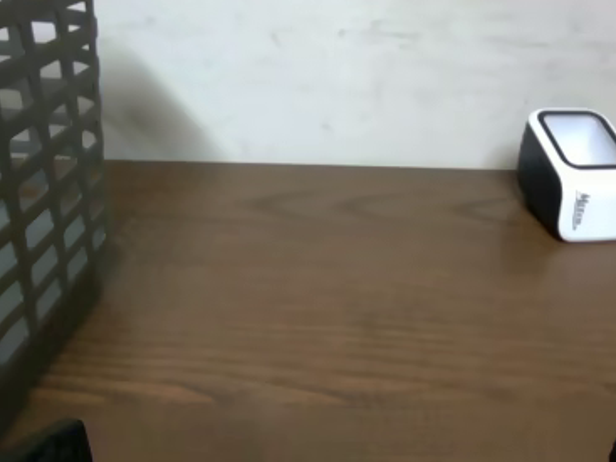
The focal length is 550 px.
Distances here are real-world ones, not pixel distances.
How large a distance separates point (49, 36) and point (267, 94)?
0.980ft

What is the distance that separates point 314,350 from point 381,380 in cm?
5.1

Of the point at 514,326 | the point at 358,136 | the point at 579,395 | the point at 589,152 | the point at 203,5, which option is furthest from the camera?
the point at 358,136

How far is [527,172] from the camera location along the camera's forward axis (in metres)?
0.53

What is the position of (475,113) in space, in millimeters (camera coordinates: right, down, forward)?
(186, -129, 594)

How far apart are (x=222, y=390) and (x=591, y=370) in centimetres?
23.7

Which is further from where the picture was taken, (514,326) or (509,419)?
(514,326)

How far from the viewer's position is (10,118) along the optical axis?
256mm

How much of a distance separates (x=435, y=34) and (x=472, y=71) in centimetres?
5.6

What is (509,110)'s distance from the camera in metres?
0.59

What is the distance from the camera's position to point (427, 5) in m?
0.54

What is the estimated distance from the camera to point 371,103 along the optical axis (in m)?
0.59

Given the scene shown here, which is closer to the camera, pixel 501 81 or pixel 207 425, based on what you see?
pixel 207 425

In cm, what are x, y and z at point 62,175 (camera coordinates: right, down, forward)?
(-13.6, -3.1, 31.7)

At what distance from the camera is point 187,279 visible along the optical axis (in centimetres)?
43.0

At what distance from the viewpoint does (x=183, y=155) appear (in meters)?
0.63

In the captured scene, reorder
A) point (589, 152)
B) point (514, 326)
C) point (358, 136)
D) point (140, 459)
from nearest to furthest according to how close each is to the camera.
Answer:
point (140, 459), point (514, 326), point (589, 152), point (358, 136)

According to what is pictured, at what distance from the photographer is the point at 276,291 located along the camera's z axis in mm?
417

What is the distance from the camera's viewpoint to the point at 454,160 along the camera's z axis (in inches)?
24.43

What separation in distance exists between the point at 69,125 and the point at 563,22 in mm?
480

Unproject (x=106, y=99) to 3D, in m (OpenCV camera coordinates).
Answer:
(-0.212, -0.138, 0.601)

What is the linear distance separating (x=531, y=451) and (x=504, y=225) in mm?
264

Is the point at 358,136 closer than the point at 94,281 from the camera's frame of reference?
No
